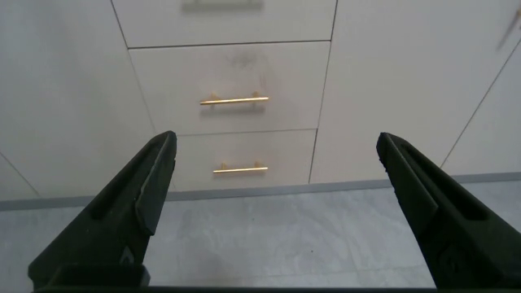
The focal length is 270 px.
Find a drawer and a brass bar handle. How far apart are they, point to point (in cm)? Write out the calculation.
Drawer: pixel (278, 70), depth ≈ 50.4 cm
Brass bar handle: pixel (259, 167), depth ≈ 68.0 cm
Gap in the image plane ≈ 20.1 cm
Depth gap = 68.0 − 50.4 = 17.6 cm
Straight-line distance = √(gap in the image plane² + depth gap²) = √(20.1² + 17.6²) = 26.7 cm
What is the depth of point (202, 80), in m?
0.509
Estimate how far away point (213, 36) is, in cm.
45.4
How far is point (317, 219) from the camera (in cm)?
75.4
